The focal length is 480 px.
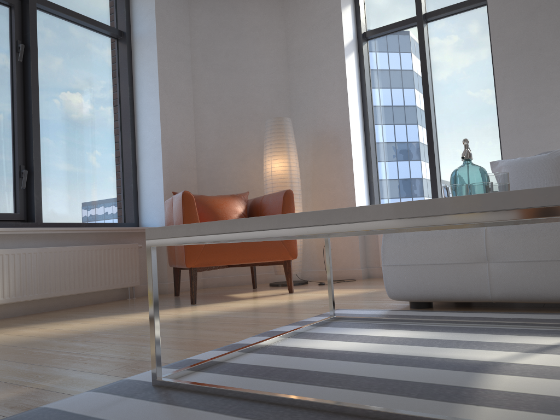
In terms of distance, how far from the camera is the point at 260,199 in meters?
4.09

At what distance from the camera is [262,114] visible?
4.95 m

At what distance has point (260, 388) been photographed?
1.25 metres

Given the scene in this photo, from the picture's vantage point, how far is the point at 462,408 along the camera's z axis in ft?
3.31

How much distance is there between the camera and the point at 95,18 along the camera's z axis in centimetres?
449

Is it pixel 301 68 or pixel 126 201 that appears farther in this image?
pixel 301 68

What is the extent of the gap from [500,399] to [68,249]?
128 inches

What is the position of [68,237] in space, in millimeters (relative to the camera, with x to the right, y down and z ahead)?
(-1615, 207, 3705)

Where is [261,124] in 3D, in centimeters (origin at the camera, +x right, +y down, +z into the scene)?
(-19, -87, 494)

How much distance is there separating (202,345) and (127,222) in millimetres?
2905

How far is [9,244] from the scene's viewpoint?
3.33m

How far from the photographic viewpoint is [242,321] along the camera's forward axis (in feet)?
8.01

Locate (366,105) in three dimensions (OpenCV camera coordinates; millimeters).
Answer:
(880, -1063, 4923)

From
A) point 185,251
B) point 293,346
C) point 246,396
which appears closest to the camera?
point 246,396

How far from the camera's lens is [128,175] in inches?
179

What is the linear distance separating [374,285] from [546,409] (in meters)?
2.96

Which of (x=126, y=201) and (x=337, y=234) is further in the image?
(x=126, y=201)

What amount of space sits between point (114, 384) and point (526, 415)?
104cm

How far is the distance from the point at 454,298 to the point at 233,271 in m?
2.75

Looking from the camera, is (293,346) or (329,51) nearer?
(293,346)

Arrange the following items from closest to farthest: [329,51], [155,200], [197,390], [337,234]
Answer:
1. [197,390]
2. [337,234]
3. [155,200]
4. [329,51]

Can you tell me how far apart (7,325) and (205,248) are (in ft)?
4.19

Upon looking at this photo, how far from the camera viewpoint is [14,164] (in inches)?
147
